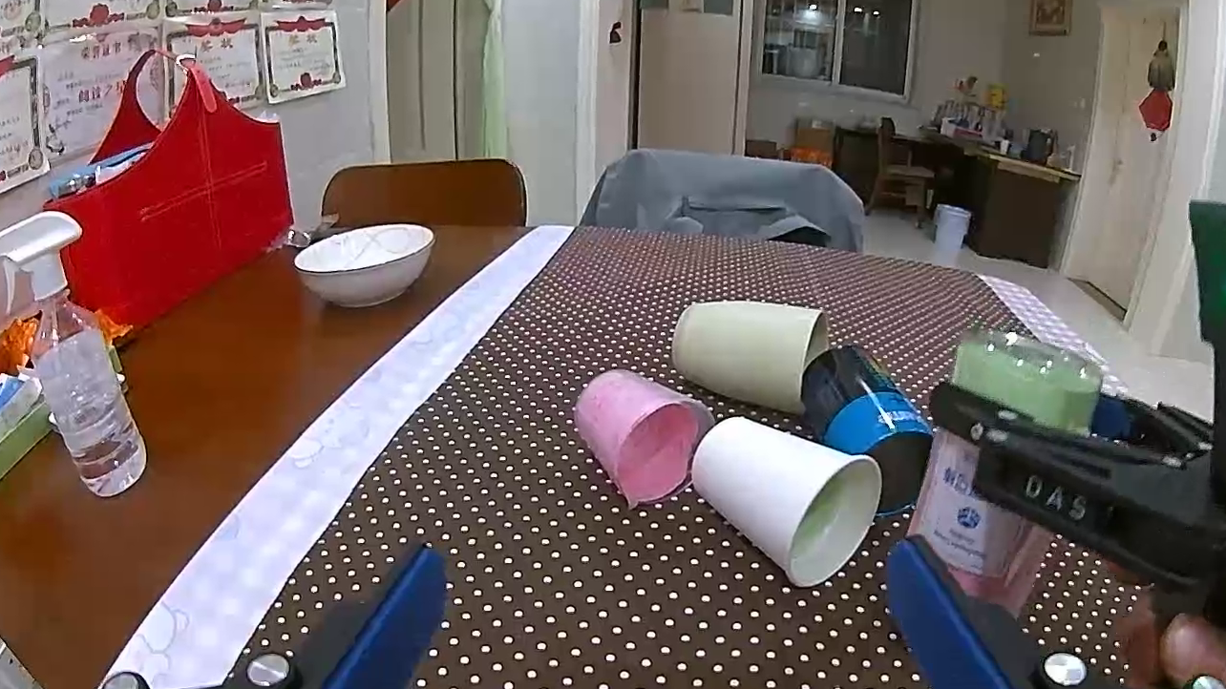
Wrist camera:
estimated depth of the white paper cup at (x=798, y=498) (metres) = 0.264
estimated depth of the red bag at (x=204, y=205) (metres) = 0.618
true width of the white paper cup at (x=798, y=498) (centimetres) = 6.1
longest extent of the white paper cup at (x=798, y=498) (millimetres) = 103
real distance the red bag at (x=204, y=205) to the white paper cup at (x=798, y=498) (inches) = 33.6
